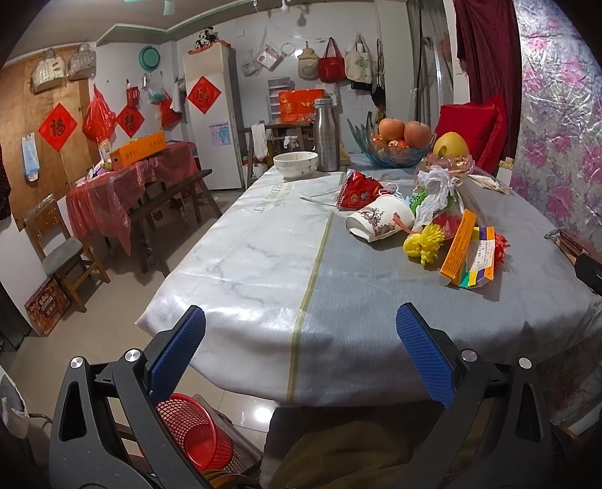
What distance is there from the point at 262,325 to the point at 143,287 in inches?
53.84

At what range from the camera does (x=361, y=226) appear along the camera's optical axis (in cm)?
25.4

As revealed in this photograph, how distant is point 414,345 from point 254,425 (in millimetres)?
745

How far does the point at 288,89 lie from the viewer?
181.6 centimetres

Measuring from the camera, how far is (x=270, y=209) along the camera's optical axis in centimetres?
35.4

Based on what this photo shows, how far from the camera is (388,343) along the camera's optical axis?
0.491 ft

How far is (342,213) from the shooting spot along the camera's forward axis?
1.064 ft

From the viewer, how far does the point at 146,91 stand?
64.86 inches

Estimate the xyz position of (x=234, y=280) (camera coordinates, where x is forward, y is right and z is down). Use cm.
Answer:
(22.0, -6.6, 3.7)

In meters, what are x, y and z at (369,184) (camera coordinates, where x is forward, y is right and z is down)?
(0.330, 0.101, -0.086)

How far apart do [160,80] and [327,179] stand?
270.5cm

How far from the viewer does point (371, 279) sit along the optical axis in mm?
206

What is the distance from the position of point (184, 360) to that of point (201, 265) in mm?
181

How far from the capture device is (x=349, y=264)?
22.7 cm

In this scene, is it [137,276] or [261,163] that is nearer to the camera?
[137,276]

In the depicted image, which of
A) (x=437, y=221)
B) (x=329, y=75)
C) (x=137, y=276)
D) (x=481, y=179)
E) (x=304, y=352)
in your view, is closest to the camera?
(x=304, y=352)

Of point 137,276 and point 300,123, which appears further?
point 300,123

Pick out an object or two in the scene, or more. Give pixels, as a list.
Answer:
- red mesh plastic basket (194, 433)
